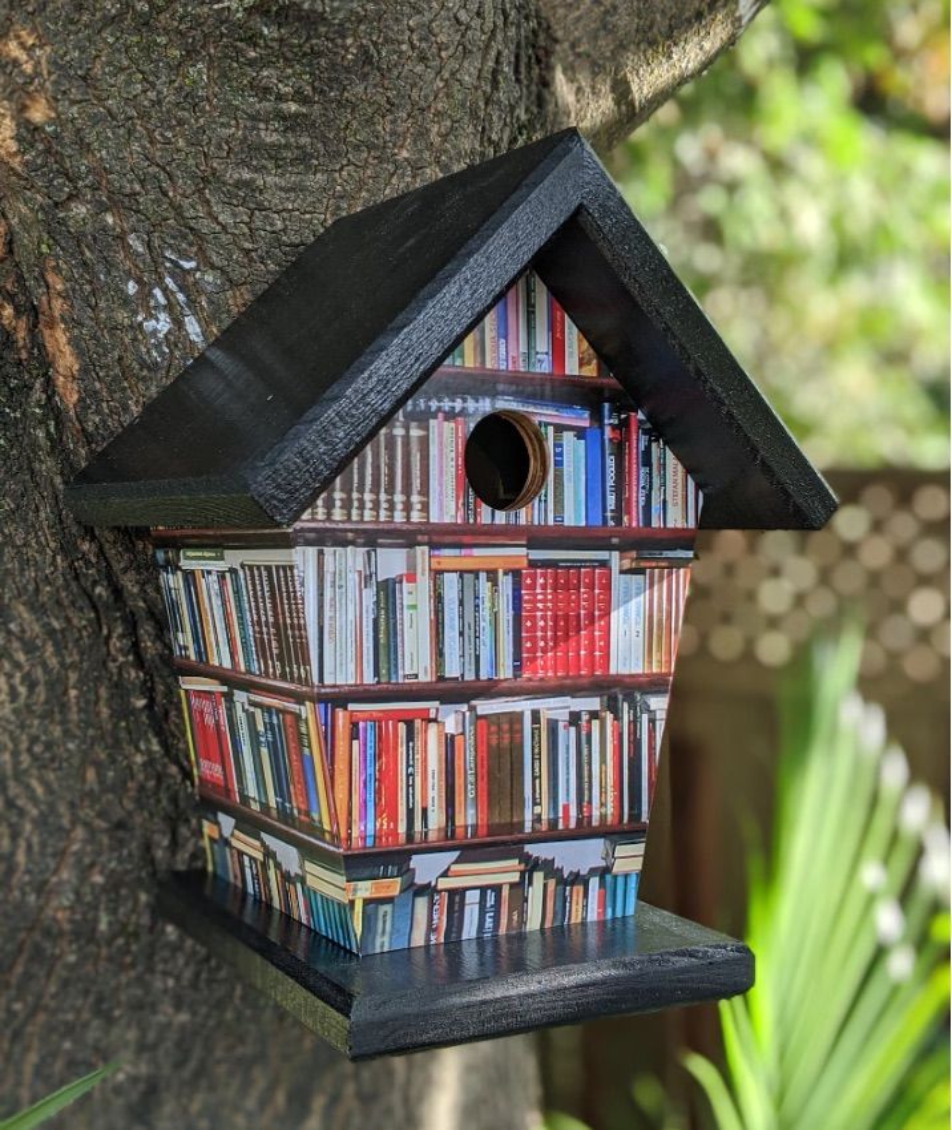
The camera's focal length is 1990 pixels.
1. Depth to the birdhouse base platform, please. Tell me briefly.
58.6 cm or so.
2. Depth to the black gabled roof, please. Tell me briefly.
55.5 cm or so.
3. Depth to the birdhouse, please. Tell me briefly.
59.7 cm or so.
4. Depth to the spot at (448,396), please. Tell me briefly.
59.3 cm or so.
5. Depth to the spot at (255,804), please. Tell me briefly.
64.3 cm or so.
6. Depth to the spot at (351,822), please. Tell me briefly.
58.9 cm or so.
